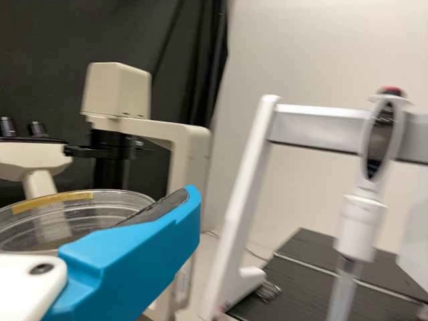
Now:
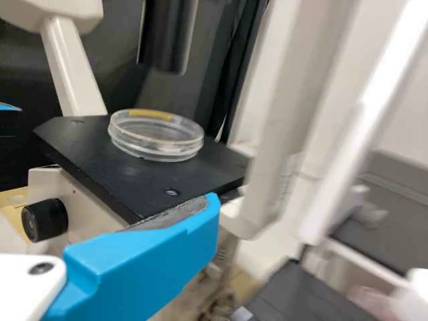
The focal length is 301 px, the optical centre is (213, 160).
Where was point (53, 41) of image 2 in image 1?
[32, 187]
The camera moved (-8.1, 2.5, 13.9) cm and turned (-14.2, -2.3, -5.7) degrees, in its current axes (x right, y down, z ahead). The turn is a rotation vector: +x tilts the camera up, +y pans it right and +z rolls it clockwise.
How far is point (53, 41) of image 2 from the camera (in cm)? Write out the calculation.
In image 1: (32, 187)
Lens distortion: small
Without the rotation = (32, 187) rotated by (14.2, 2.3, 5.7) degrees = (47, 95)
Shift in y = 95 - 41 = 54 px
Pixels from centre = 95 - 160 = -65 px
Depth = (focal length * move down - pixels from centre * move ahead) / shift = (301 * 2.5 - (-65) * 13.9) / 54 = (752.5 - (-903.5)) / 54 = 1656 / 54 = 30.7 cm
